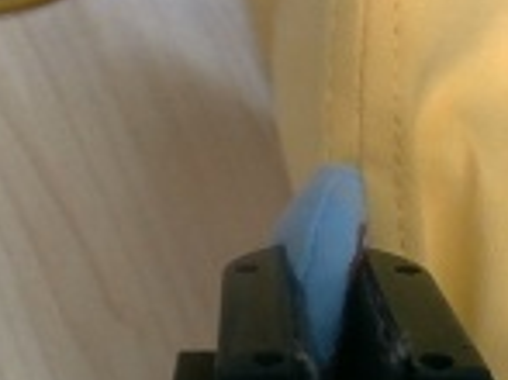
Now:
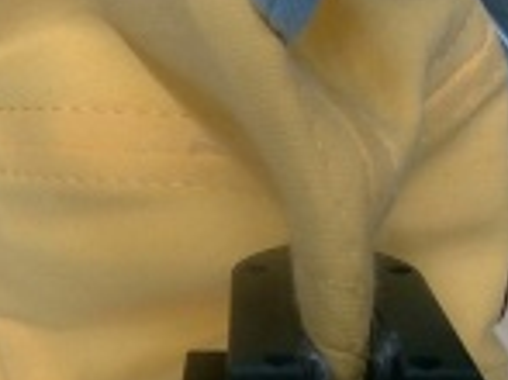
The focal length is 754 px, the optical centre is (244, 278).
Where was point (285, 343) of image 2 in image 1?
on the gripper
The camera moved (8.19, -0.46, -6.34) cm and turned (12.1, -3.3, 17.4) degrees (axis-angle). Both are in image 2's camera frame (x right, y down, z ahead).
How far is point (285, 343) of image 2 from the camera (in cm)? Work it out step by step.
In image 1: it moves with the camera, so can't triangulate
Depth ≈ 8.4 cm
